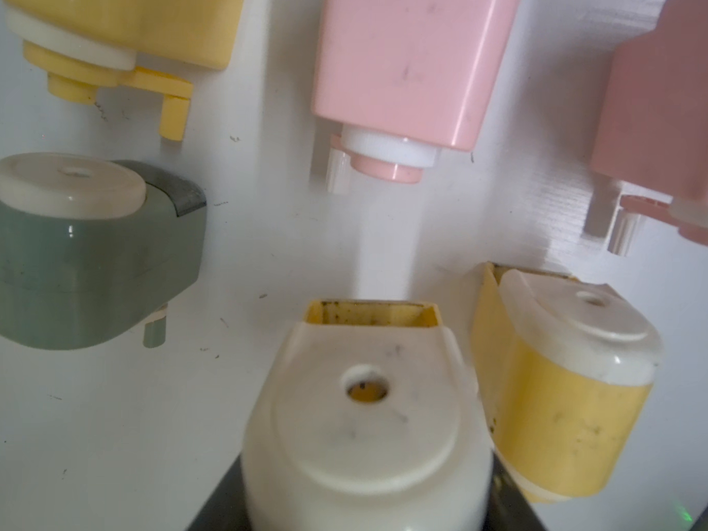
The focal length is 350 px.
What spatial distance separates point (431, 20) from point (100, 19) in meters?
0.101

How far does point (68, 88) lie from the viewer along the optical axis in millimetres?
122

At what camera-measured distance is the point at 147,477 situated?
29.6 centimetres

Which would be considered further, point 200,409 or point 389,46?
point 200,409

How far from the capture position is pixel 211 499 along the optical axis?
0.067 meters

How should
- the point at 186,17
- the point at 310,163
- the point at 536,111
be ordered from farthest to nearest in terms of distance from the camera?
the point at 310,163 → the point at 536,111 → the point at 186,17

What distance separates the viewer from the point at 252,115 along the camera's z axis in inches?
7.00

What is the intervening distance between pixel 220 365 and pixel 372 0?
8.72 inches

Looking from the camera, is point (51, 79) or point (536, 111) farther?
point (536, 111)

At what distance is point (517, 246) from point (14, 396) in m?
0.390

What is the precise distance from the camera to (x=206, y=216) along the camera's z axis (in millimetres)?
203

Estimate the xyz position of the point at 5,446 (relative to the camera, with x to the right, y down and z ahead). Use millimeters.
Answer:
(-299, 145, 316)

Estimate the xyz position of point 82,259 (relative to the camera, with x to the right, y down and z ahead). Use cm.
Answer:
(-10.4, -0.3, 13.7)

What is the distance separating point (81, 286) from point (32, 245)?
20 millimetres

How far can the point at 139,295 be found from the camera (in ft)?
0.541

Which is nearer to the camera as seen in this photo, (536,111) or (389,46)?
(389,46)

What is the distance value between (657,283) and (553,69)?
0.114 metres

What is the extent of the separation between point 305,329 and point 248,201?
5.06 inches

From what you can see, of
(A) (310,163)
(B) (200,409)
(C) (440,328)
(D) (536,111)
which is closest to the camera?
(C) (440,328)

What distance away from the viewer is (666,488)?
0.211 metres

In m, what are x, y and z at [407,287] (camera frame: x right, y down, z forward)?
(0.031, 0.011, 0.195)

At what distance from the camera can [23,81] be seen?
0.642ft

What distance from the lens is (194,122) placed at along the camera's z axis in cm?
18.5
